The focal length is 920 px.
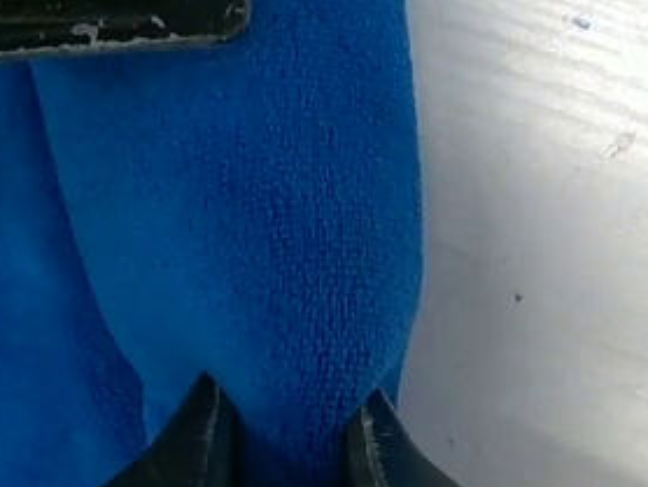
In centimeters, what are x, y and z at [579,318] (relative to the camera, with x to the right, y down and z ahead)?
(4.5, 1.3, 16.4)

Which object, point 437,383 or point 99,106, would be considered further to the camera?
point 437,383

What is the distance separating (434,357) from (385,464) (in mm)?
66

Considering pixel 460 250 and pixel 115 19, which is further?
pixel 460 250

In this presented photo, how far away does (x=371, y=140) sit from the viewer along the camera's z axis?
0.441ft

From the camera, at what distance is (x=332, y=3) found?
0.13 meters

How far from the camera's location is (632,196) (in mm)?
160

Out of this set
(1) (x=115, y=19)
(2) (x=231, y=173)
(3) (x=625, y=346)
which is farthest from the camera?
(3) (x=625, y=346)

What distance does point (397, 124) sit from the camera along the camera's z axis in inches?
5.44

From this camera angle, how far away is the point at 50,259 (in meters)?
0.18

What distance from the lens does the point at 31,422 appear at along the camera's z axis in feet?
0.61

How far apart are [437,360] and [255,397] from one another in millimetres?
54

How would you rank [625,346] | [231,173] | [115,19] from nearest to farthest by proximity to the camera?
[115,19] → [231,173] → [625,346]

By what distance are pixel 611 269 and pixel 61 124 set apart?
0.10 metres

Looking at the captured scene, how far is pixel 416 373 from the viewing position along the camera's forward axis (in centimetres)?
17.2

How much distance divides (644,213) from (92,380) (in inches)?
4.29

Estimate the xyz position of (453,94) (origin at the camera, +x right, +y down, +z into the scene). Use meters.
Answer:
(0.023, -0.027, 0.166)

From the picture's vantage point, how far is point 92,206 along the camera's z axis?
0.461 ft

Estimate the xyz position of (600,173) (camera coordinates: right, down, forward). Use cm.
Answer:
(4.8, -1.2, 16.1)

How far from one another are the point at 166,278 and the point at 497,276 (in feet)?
0.21

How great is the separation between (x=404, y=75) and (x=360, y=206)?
24mm

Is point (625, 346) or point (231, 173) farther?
point (625, 346)

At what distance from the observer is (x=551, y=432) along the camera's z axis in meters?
0.17
